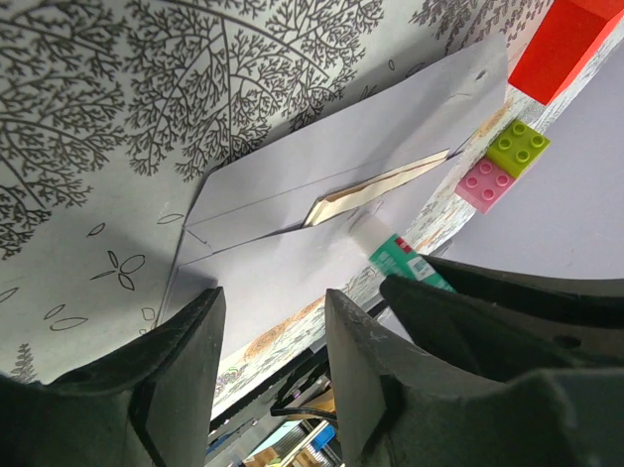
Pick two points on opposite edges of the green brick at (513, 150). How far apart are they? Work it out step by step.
Actual size: about 3.5 cm
Opposite edges: (500, 166), (532, 130)
Apparent size = sqrt((532 - 500)^2 + (166 - 130)^2) = 48 px
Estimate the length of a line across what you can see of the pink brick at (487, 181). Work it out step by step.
Actual size: about 3.6 cm
Opposite edges: (468, 201), (500, 168)
Apparent size = sqrt((500 - 468)^2 + (201 - 168)^2) = 46 px
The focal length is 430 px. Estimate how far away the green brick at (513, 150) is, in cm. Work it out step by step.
Depth = focal length * actual size / apparent size = 430 * 3.5 / 48 = 31.4 cm
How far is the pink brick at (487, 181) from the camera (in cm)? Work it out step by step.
Depth = focal length * actual size / apparent size = 430 * 3.6 / 46 = 33.7 cm
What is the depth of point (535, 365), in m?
0.157
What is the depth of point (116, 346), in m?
0.128
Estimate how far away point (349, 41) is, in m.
0.102
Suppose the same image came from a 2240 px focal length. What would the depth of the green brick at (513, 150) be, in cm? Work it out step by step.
Depth = focal length * actual size / apparent size = 2240 * 3.5 / 48 = 163.3 cm
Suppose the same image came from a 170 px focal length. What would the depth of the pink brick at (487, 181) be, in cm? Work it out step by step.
Depth = focal length * actual size / apparent size = 170 * 3.6 / 46 = 13.3 cm
